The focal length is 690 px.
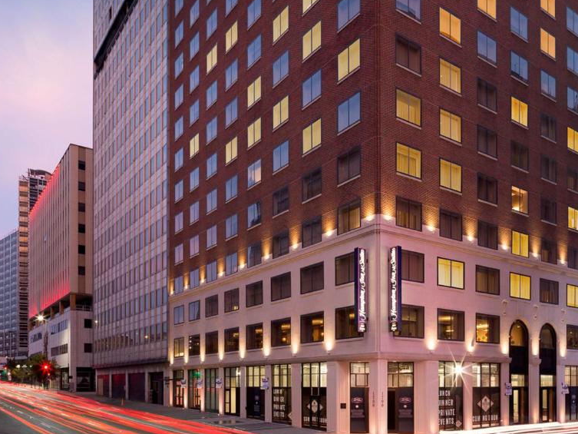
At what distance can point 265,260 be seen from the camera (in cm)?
5525

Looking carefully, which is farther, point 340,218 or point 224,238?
point 224,238

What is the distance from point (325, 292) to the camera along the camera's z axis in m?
46.1

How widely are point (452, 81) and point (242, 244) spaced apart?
23.0 meters

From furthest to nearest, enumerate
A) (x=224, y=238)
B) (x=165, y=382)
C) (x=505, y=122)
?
(x=165, y=382) > (x=224, y=238) > (x=505, y=122)

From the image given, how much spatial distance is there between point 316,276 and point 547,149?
23.4 m

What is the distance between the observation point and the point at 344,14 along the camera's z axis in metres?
46.2

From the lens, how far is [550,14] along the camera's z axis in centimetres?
5794

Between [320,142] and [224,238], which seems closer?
[320,142]

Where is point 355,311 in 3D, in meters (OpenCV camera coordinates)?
(4.02, 5.75, 41.65)

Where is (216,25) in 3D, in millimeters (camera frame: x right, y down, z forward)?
(-7232, -18983, 68457)

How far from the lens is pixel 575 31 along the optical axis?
60.9 meters

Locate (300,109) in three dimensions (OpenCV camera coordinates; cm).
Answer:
(87, -804, 5138)

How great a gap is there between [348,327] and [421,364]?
517cm

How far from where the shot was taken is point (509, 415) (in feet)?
160

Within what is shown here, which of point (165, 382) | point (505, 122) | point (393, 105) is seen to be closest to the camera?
point (393, 105)

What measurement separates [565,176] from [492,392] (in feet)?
68.9

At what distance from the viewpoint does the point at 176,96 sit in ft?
259

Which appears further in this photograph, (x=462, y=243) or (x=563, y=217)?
(x=563, y=217)

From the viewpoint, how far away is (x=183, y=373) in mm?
72601

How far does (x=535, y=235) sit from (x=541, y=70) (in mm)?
13860

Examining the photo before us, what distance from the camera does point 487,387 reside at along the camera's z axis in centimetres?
4725

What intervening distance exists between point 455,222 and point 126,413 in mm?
35643
